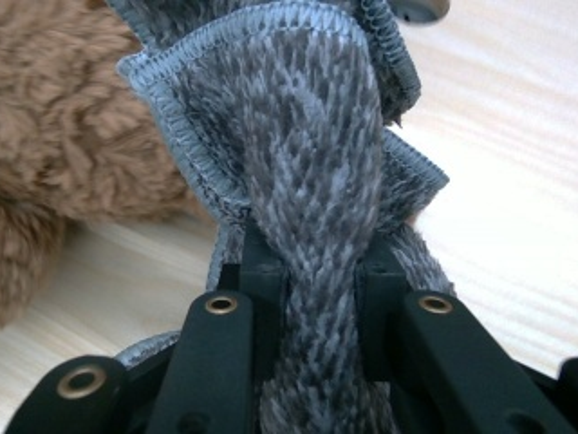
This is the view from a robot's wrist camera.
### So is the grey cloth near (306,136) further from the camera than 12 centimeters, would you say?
nope

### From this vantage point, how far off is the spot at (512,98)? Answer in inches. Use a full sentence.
The spot at (512,98) lies at roughly 10.0 inches from the camera.

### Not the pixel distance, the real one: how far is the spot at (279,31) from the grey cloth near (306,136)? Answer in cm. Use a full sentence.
The Euclidean distance from the spot at (279,31) to the grey cloth near (306,136) measures 2.1 centimeters.

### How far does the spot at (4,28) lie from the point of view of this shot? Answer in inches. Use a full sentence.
From the lens, the spot at (4,28) is about 6.0 inches away.

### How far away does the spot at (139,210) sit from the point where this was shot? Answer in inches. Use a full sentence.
The spot at (139,210) lies at roughly 6.5 inches from the camera.

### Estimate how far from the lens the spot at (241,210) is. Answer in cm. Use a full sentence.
In this image, the depth of the spot at (241,210) is roughly 9.5 centimeters.

